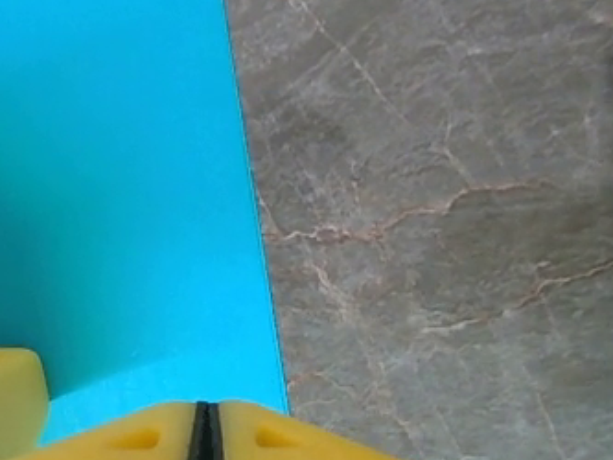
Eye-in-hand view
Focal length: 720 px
Input: what is distance of the sheet at pixel column 69, row 133 to the camera
Report lengths in cm. Answer in JSON.
Output: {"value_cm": 14.7}
Input: Roughly how far is the sheet at pixel column 69, row 133 from the point at column 34, row 330 in the actual scene (cm)? Answer in JSON.
Output: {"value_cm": 4.5}
Input: Does the point at column 602, row 113 lie beyond 8 centimeters of the camera? Answer in JSON.
Output: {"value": true}
